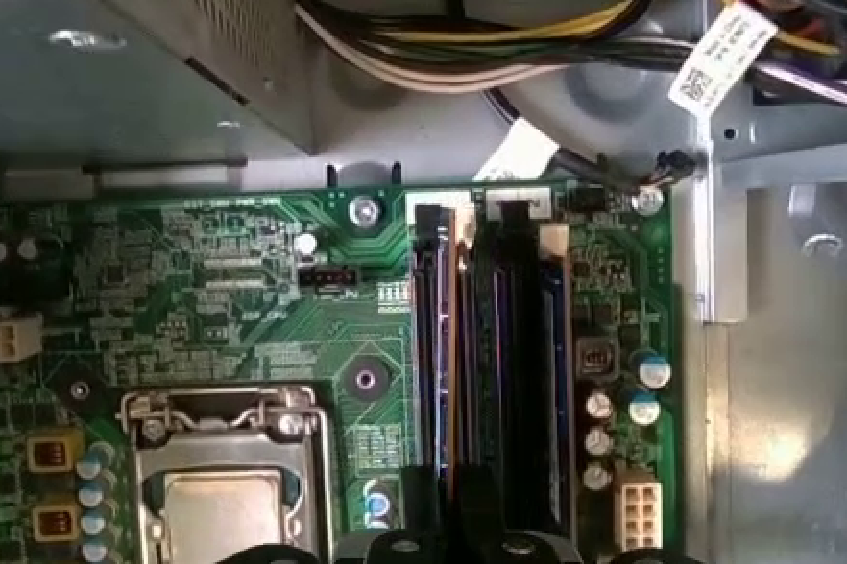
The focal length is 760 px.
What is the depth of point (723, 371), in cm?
21.3
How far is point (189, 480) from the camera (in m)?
0.20
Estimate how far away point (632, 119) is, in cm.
20.4
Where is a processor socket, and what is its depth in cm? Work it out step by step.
Position in the image: (235, 465)
Edges: (138, 491), (330, 469)
Size in pixels = sqrt((330 - 138)**2 + (491 - 469)**2) = 193 px
True size ~ 5.0 cm
Distance = focal length * true size / size in pixels = 760 * 5.0 / 193 = 19.7 cm
